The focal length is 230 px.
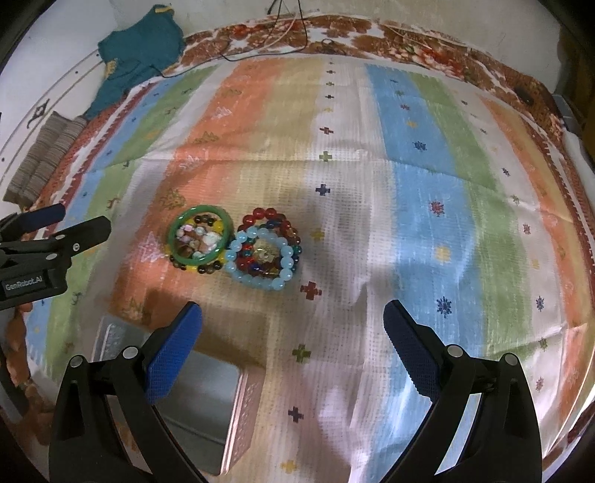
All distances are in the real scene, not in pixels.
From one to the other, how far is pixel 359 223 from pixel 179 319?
0.632 ft

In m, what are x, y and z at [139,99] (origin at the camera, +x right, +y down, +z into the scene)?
(-0.456, -0.418, 0.446)

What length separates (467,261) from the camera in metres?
0.206

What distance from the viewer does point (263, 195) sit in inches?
10.18

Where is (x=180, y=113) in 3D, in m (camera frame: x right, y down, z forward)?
(-0.234, -0.261, 0.363)

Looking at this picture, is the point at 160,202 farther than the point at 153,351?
Yes

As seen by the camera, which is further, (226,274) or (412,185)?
(412,185)

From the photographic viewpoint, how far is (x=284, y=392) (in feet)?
0.533

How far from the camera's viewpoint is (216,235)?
23.9cm

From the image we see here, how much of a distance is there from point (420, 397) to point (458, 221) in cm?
20.0

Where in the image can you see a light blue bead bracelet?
(262, 260)

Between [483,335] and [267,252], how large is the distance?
252mm

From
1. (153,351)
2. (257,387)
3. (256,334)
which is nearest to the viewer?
(153,351)

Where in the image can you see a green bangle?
[201, 236]

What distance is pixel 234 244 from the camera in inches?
8.64

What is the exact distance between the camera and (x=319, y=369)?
0.548 feet

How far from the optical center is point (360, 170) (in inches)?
10.19

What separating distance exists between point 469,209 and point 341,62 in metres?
0.446

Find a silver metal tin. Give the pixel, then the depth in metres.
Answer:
(208, 398), 0.160 metres

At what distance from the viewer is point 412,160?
268 millimetres
